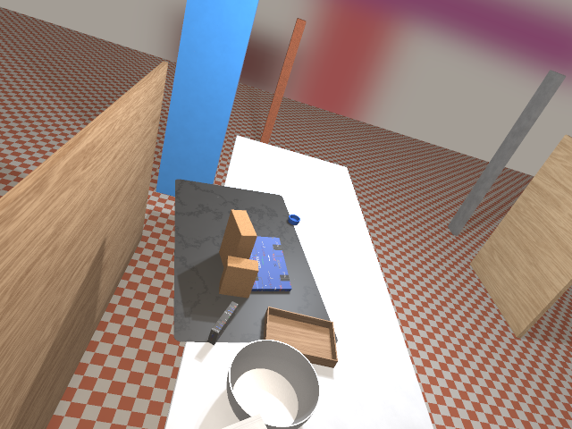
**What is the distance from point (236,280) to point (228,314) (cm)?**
Approx. 9.9 centimeters

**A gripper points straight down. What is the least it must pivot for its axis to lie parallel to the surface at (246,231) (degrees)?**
Approx. 89°

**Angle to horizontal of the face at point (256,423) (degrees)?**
Approx. 0°

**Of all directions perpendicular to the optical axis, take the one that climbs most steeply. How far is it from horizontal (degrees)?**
Approx. 59°

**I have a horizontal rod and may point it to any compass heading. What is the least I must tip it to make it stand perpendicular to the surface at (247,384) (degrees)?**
Approx. 90°

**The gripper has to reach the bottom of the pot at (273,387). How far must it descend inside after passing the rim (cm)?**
Approx. 6.6 centimeters

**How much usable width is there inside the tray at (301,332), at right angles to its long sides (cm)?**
Approx. 11.0 centimeters

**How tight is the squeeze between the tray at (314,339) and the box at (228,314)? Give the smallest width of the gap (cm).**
Approx. 7.3 centimeters

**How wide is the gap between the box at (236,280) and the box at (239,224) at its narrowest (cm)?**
Approx. 1.8 centimeters

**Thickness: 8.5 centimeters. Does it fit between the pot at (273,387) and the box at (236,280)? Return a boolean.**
True

